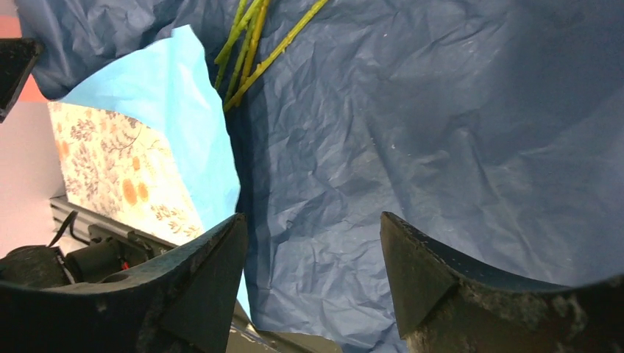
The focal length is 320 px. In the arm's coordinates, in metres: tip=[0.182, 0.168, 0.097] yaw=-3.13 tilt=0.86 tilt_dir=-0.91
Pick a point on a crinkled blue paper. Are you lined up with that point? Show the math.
Crinkled blue paper: pixel (152, 86)
Going straight down, the gripper lands at: (390, 182)
Error right in the image ≈ -0.232 m
Error up in the image ≈ 0.073 m
Image right, in the arm's axes = (cos(yaw), sin(yaw)) = (cos(-3.13), sin(-3.13)) = (-1.000, -0.012)
Image up, in the arm's axes = (-sin(yaw), cos(yaw)) = (0.012, -1.000)
Move = error right × image right + error up × image up = -0.232 × (-1.000, -0.012) + 0.073 × (0.012, -1.000) = (0.233, -0.070) m
Target = tip + move = (0.182, 0.168) + (0.233, -0.070) = (0.415, 0.098) m
Length of the move = √(0.233² + (-0.070)²) = 0.243 m
Lined up (within 0.02 m)? 0.243 ≥ 0.02, so no
